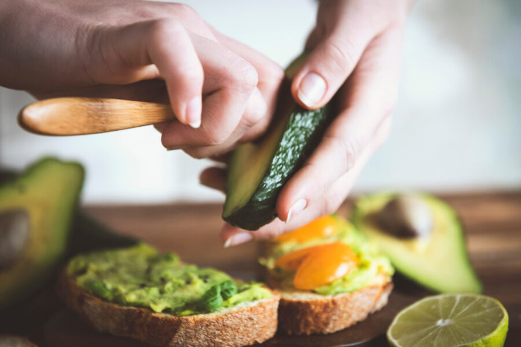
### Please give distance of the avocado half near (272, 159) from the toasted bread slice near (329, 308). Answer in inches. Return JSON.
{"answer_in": 3.9}

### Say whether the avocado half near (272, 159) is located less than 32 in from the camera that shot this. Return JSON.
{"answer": true}

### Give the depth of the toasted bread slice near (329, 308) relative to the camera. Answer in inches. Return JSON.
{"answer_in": 16.0}

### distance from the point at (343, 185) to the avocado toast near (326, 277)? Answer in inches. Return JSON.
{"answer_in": 2.3}

